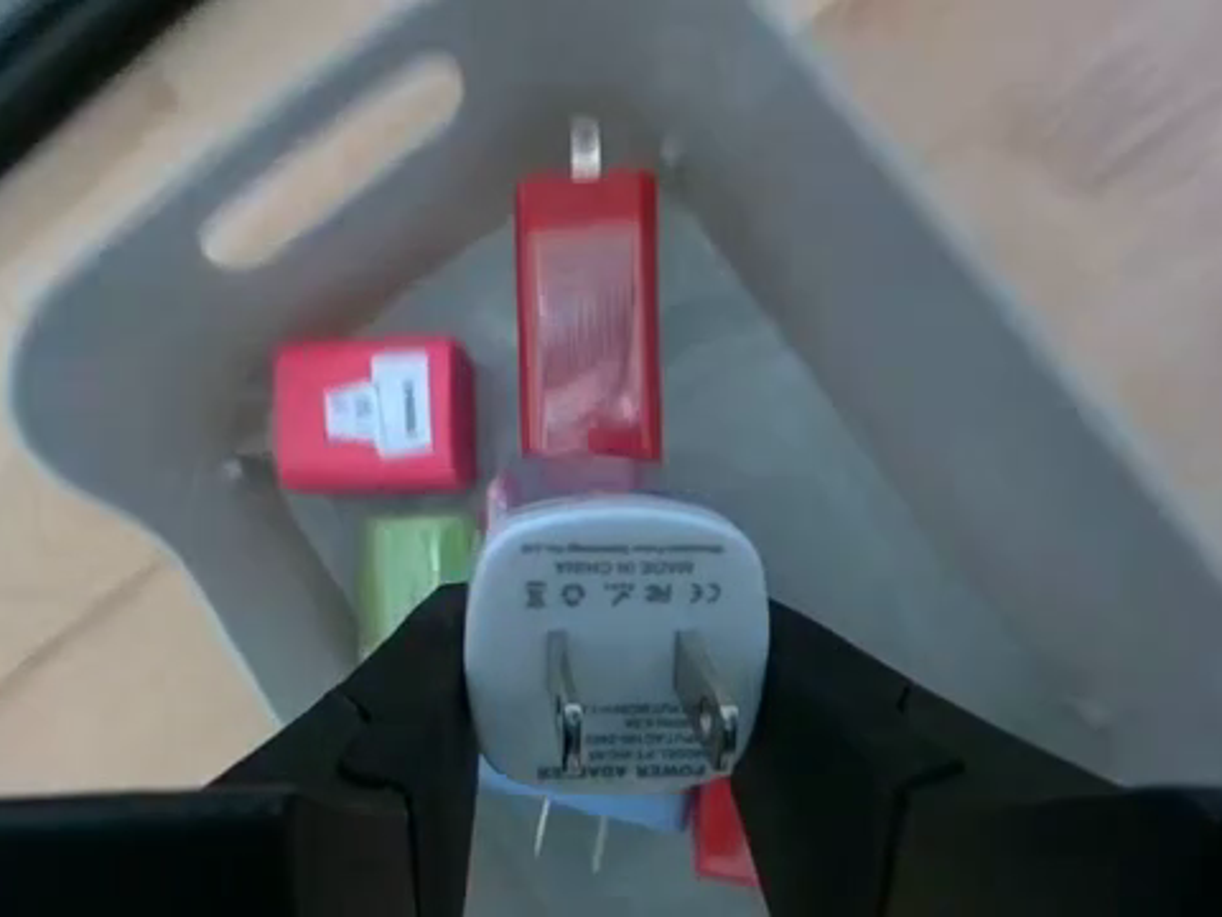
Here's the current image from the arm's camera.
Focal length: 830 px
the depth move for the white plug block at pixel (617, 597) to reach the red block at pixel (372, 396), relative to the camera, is farther
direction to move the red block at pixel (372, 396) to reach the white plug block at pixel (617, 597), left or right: right
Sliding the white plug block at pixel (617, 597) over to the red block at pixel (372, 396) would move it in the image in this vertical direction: up.
